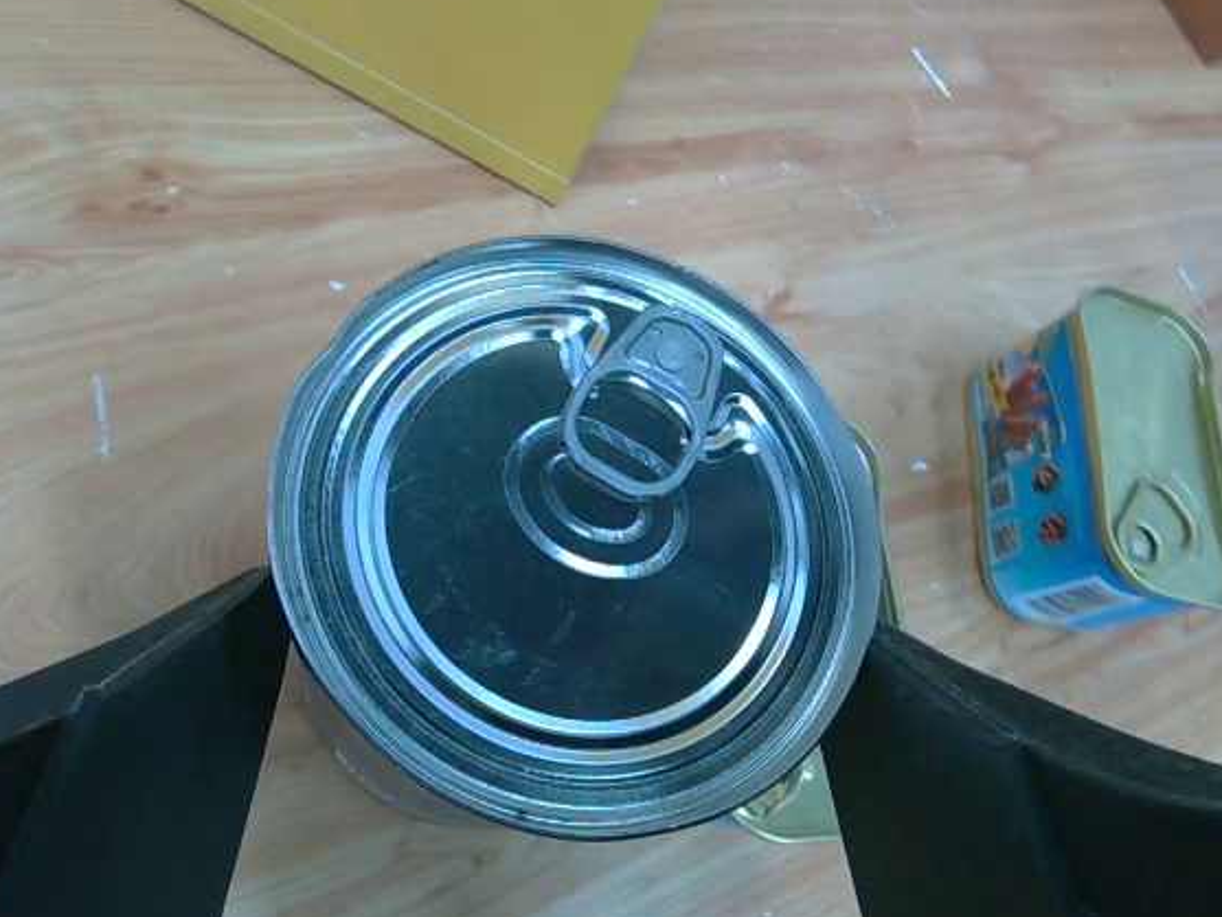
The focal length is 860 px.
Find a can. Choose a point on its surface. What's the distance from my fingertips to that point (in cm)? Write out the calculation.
Where the fingertips would meet: at (548, 606), depth ~ 14.9 cm
Can: at (1098, 446), depth ~ 24.4 cm
Forward = object depth - fingertip depth = 24.4 - 14.9 = 9.5 cm
Right of the fingertips ~ 15.7 cm
Down from the fingertips ~ -3.4 cm
Distance = sqrt(forward**2 + right**2 + down**2) = sqrt(9.5**2 + 15.7**2 + (-3.4)**2) = 18.7 cm
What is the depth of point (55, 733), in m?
0.081
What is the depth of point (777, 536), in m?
0.122
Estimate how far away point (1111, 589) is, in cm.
23.9
